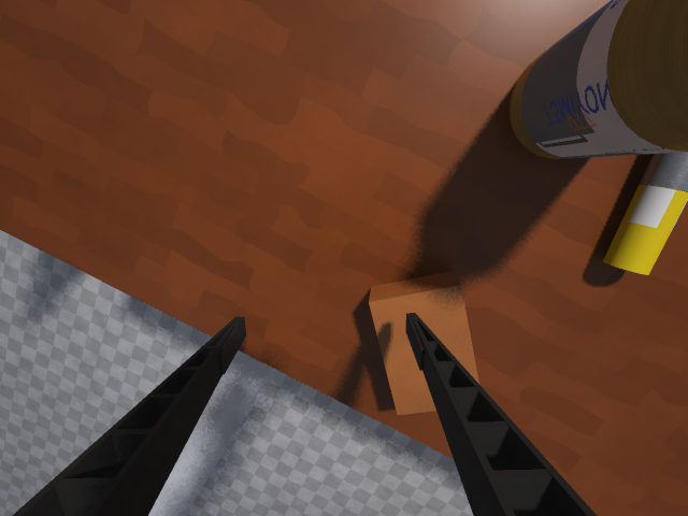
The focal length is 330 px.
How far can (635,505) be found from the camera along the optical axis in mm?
206

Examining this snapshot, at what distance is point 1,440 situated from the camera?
1.184 metres

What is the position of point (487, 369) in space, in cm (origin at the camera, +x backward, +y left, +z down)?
(-19.6, -8.5, 6.6)

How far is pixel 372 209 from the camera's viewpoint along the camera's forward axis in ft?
0.595

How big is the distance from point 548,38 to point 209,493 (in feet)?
4.651

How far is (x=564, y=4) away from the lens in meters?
0.146

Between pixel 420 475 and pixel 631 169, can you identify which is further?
pixel 420 475

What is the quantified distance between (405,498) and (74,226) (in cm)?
114.0

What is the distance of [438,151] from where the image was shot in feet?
0.554

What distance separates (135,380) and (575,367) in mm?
1184

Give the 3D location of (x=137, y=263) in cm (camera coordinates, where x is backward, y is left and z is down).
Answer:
(-21.1, 13.2, 0.4)

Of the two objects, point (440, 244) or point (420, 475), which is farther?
point (420, 475)

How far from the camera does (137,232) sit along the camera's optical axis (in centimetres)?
20.5

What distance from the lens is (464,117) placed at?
16.3cm

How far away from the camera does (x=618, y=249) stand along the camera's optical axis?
0.517 ft

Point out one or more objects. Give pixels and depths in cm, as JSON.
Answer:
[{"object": "bottle", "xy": [610, 85], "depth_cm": 8.8}, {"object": "battery", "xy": [650, 214], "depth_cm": 14.8}, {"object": "block", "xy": [440, 317], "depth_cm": 16.7}]

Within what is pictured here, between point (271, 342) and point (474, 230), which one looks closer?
point (474, 230)

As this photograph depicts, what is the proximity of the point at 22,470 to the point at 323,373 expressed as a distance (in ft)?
5.543
